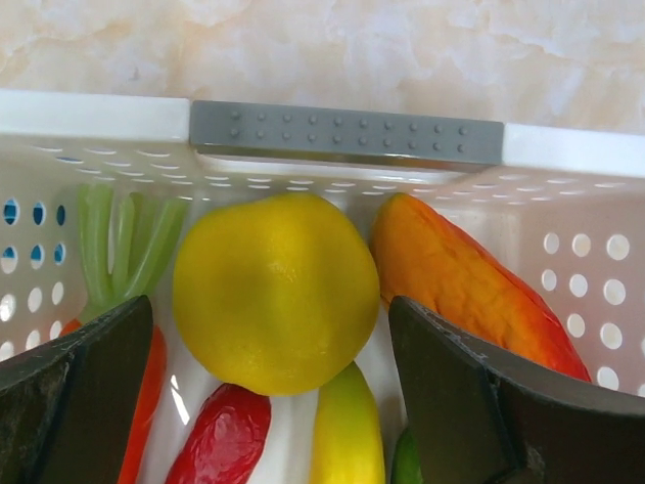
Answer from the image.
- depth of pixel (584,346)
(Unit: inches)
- 6.6 in from the camera.
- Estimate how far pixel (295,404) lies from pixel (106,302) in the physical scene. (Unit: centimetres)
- They're about 9.4 cm apart.
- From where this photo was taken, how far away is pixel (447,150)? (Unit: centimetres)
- The depth is 11.6 cm.
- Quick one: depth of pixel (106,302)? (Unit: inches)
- It's 6.0 in away.
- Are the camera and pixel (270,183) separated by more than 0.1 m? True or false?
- true
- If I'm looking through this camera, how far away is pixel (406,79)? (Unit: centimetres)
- About 20.0 cm from the camera.
